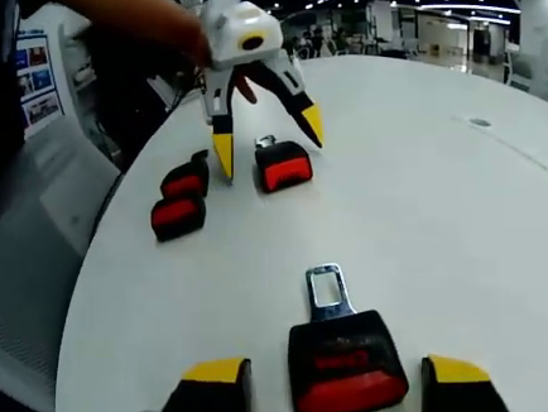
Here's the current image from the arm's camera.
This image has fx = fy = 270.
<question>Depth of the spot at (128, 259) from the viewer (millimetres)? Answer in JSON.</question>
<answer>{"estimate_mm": 236}</answer>
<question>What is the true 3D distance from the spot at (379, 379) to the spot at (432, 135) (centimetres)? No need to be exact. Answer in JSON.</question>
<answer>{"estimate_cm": 33}</answer>
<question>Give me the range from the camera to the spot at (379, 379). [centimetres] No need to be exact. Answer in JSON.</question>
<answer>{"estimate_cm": 8}</answer>
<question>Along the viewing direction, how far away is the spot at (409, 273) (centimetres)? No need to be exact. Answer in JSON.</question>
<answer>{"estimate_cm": 15}</answer>
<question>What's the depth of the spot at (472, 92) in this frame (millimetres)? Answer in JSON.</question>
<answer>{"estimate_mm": 510}</answer>
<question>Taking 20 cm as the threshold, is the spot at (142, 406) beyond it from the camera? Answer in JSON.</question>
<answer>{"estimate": false}</answer>
